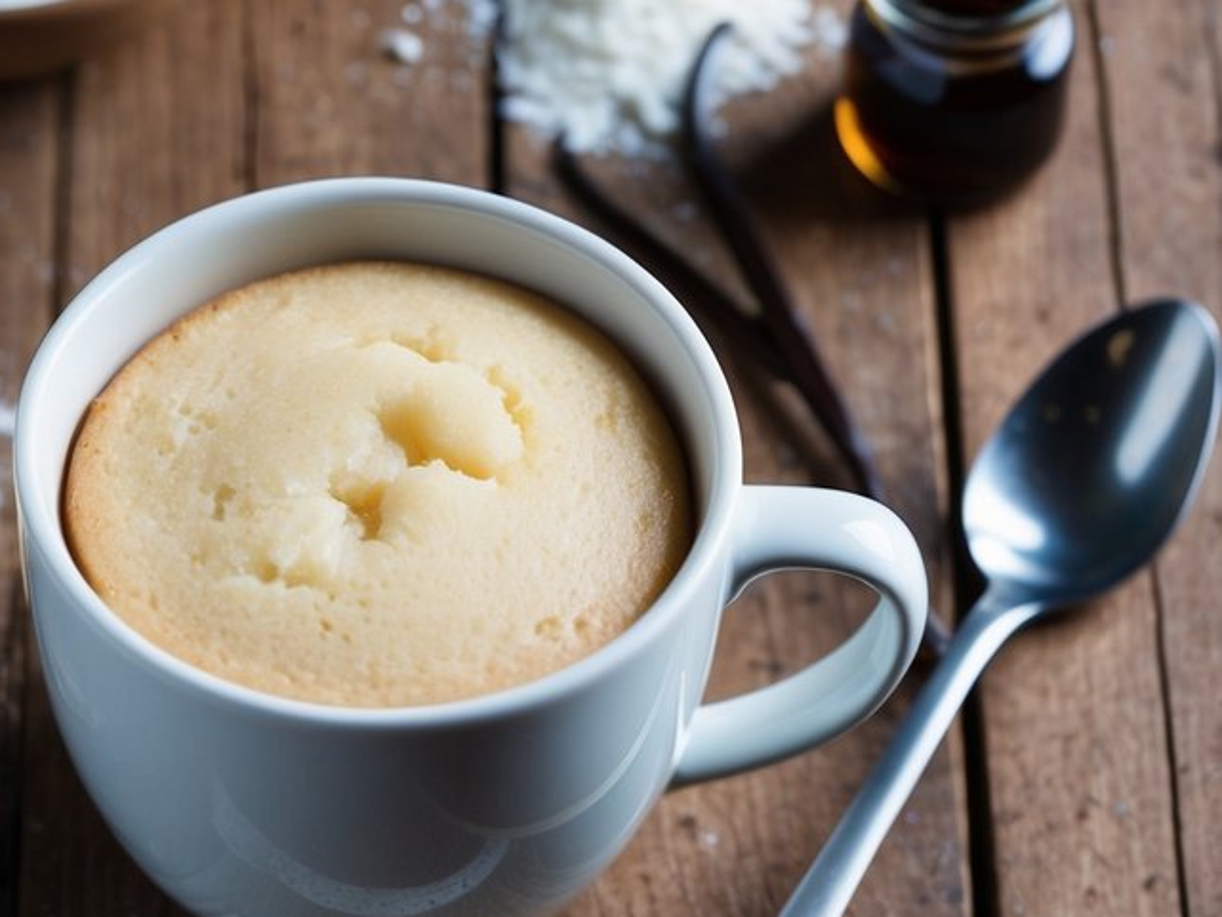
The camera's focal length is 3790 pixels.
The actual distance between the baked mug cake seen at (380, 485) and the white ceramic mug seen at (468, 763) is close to 4 centimetres.
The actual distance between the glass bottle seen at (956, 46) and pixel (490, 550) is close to 15 centimetres.
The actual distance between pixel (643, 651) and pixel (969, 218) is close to 17 centimetres.
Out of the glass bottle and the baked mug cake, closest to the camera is the baked mug cake.
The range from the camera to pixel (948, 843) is 55 centimetres.
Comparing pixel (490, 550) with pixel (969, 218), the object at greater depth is pixel (969, 218).
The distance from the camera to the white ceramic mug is 47 centimetres.
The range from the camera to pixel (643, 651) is 48 centimetres.
